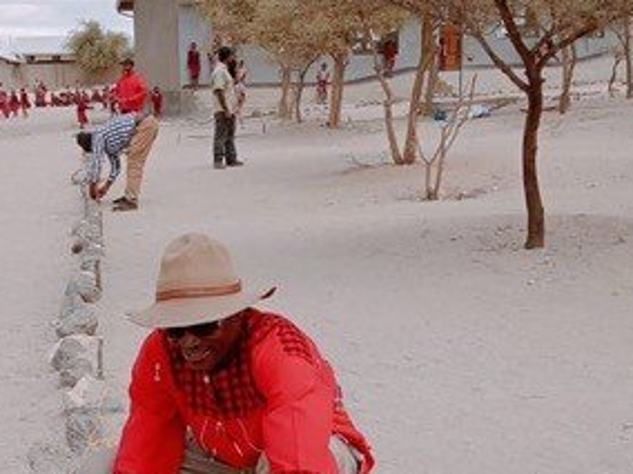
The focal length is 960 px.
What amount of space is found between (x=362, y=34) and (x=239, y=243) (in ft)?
31.6

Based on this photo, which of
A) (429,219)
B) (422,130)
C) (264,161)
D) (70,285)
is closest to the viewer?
(70,285)

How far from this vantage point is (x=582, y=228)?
8925mm

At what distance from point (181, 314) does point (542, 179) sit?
11116 mm

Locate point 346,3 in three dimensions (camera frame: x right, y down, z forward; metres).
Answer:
(0.28, -2.33, 9.94)

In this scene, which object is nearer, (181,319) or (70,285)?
(181,319)

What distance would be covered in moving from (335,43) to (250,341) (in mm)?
17000

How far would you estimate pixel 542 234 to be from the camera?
815 cm

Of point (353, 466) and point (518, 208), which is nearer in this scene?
point (353, 466)

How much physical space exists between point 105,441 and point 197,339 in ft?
6.00

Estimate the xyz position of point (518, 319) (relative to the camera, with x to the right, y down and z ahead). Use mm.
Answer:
(1275, 535, 6329)

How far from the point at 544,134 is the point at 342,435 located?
55.3 ft

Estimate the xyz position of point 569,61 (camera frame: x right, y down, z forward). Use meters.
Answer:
(5.22, -3.64, 21.28)

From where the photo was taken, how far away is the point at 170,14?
3178cm

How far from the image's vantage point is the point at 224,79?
14570 millimetres

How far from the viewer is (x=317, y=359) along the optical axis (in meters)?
2.57

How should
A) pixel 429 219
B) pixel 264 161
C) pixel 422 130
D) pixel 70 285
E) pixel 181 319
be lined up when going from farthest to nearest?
pixel 422 130 > pixel 264 161 > pixel 429 219 > pixel 70 285 > pixel 181 319

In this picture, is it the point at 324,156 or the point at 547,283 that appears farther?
the point at 324,156

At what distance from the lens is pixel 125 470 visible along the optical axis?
255 centimetres

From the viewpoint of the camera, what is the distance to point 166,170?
16602mm

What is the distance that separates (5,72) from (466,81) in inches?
1779

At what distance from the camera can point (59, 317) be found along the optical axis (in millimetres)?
6414

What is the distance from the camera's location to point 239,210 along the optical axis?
11563 mm
